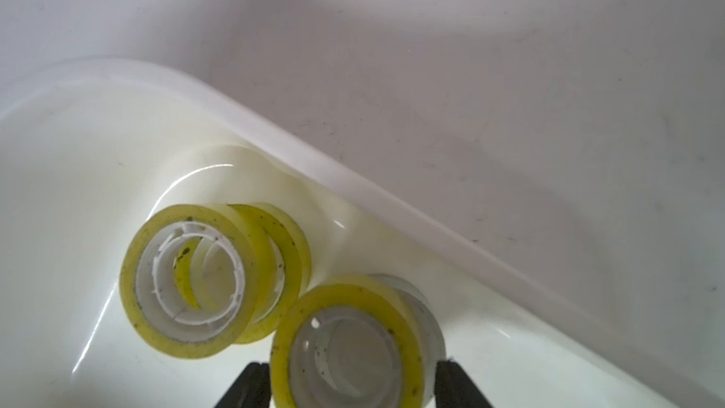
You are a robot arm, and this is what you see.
1. What is the distance that the fingertips are from the shallow white plastic bin near column 9, row 308? No need to be exact.
11 centimetres
2. I'd like to know the vertical offset, gripper frame, from my fingers' line to the shallow white plastic storage box near column 35, row 105. No need to be exact.
Up by 7 centimetres
3. Does the shallow white plastic storage box near column 35, row 105 lie on the left-hand or right-hand side of the gripper?
Left
4. Is the shallow white plastic storage box near column 35, row 105 still farther away than 4 centimetres along the line the tool tip is pointing?
No
